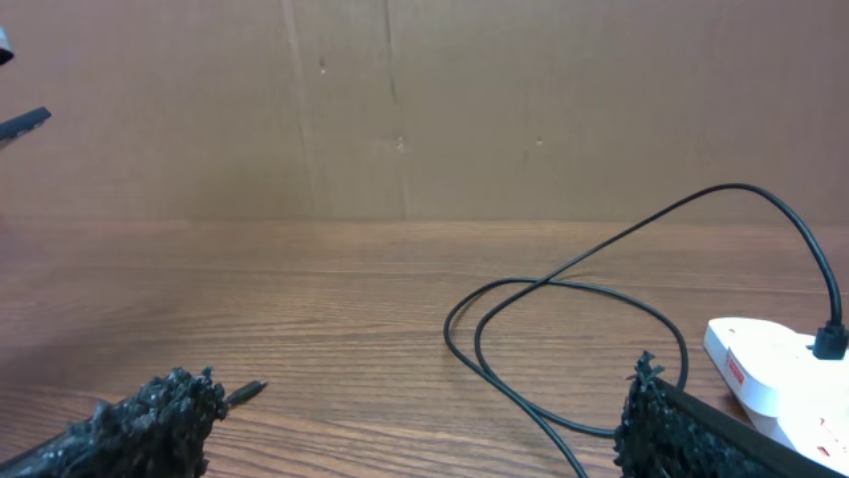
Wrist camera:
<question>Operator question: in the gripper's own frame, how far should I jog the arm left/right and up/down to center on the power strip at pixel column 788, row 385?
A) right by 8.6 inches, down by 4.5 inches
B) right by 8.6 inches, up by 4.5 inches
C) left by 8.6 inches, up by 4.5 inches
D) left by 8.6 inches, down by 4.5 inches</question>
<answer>A</answer>
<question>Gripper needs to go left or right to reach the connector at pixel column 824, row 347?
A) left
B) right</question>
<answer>B</answer>
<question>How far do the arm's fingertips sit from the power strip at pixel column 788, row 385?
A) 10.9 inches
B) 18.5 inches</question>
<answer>A</answer>
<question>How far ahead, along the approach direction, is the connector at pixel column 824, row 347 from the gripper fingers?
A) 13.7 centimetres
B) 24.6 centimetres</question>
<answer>A</answer>
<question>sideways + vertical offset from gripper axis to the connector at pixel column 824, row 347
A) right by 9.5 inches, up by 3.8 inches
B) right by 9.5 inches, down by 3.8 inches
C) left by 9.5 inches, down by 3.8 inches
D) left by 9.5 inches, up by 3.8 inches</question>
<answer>B</answer>
